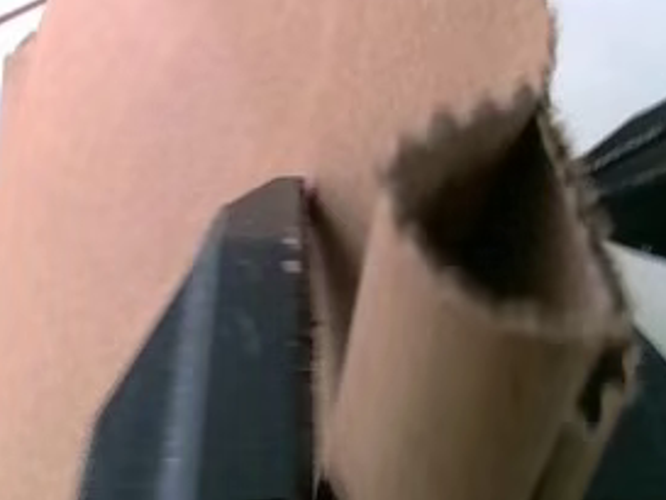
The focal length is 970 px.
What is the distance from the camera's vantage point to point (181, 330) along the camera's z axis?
0.069 m

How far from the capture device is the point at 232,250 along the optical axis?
73mm

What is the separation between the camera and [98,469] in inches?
2.44

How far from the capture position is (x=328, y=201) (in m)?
0.083

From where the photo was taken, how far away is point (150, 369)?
67 mm

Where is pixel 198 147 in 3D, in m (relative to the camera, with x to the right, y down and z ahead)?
(-0.016, -0.012, 0.111)

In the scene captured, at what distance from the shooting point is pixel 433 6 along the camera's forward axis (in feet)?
0.235

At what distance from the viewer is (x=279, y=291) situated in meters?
0.070

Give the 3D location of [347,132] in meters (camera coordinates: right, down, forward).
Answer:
(0.001, -0.010, 0.081)

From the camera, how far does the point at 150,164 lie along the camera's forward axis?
0.393ft

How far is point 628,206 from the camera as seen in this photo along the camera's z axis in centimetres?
16.3
